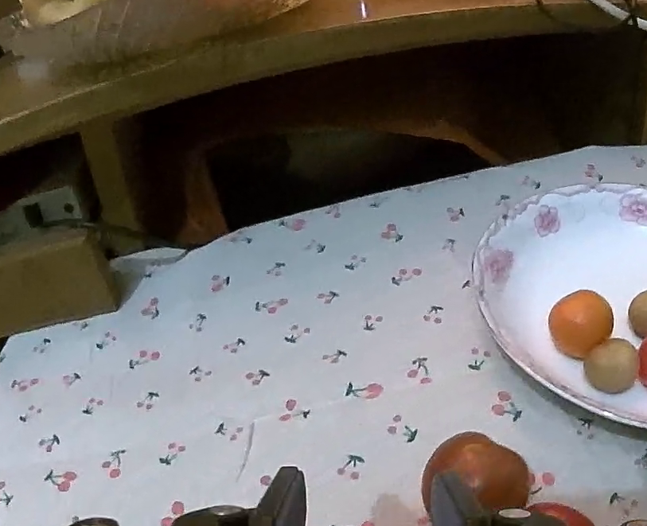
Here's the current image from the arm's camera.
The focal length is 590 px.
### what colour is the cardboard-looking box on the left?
It's brown.

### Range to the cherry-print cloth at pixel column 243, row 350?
304 mm

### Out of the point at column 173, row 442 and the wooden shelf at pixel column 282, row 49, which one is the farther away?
the wooden shelf at pixel column 282, row 49

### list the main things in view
patterned cloth, floral dish, round fruit-like items, brown box, wooden shelf, cables, gripper tips

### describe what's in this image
A wrist-camera view of a cherry-print cloth with a floral dish of round fruit-like items on the right, reddish round items by the dark gripper tips at the bottom, and a wooden shelf behind.

